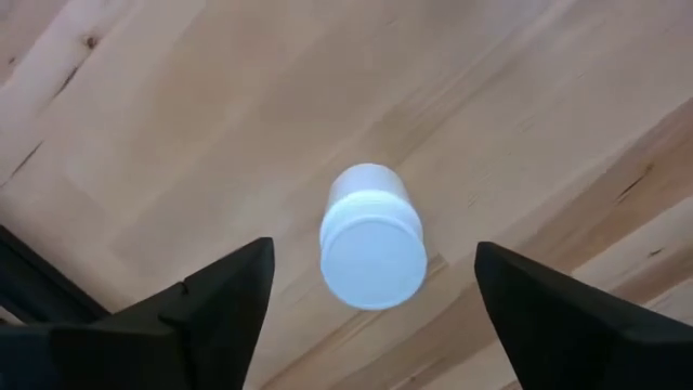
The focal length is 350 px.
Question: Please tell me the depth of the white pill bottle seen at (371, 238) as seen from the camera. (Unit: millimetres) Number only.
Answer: 115

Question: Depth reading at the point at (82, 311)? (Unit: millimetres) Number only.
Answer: 203

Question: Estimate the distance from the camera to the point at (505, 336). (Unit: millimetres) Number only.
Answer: 92

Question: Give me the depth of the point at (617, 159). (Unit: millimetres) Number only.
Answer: 175

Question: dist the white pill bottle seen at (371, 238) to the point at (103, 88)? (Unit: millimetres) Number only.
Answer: 157

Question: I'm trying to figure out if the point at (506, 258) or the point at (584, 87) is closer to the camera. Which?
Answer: point at (506, 258)

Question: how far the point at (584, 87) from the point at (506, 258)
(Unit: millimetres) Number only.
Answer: 122

